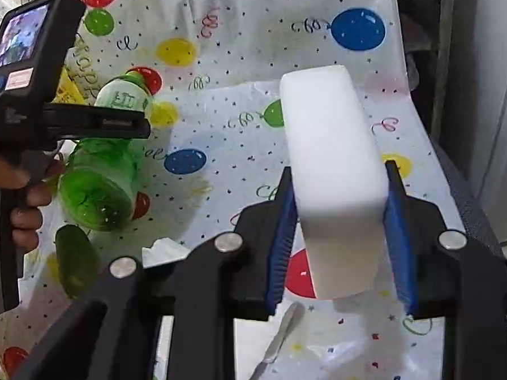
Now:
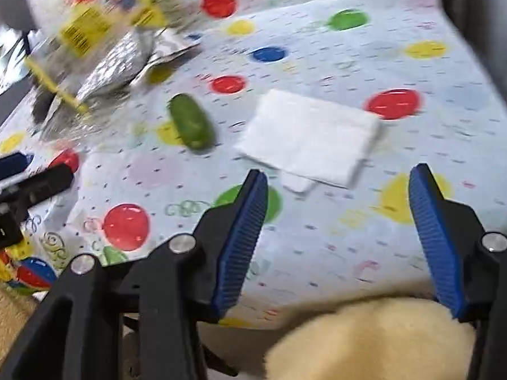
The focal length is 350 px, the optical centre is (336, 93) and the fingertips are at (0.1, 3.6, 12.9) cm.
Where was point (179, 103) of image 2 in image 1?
[65, 238]
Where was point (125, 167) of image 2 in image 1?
[18, 303]
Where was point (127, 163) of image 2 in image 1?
[20, 297]
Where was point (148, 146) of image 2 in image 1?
[40, 281]
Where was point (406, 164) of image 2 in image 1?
[320, 374]
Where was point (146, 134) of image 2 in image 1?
[40, 263]
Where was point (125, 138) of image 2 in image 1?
[22, 264]
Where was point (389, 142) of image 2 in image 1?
[303, 337]
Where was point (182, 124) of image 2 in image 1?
[67, 268]
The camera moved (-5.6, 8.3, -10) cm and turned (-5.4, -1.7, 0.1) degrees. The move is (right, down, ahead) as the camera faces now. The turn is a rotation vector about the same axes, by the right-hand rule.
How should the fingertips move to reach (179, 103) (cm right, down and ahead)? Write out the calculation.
In image 1: (65, 238)
Lens distortion: too large to triangulate
Depth by eye ~ 30.3 cm
Right of the camera ~ -14.6 cm
Down from the camera ~ 0.9 cm
Offset = (right, down, depth) - fingertips = (-14.6, 0.9, 30.3) - (0.1, 3.6, 12.9) = (-14.7, -2.7, 17.4) cm
Would the fingertips close on that exact spot? no
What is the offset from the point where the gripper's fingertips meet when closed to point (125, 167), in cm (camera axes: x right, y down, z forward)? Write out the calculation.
In image 1: (18, 303)
Lens distortion: too large to triangulate
Depth by eye ~ 27.1 cm
Right of the camera ~ -19.2 cm
Down from the camera ~ 6.8 cm
Offset = (right, down, depth) - fingertips = (-19.2, 6.8, 27.1) - (0.1, 3.6, 12.9) = (-19.3, 3.2, 14.2) cm
Would the fingertips close on that exact spot? no
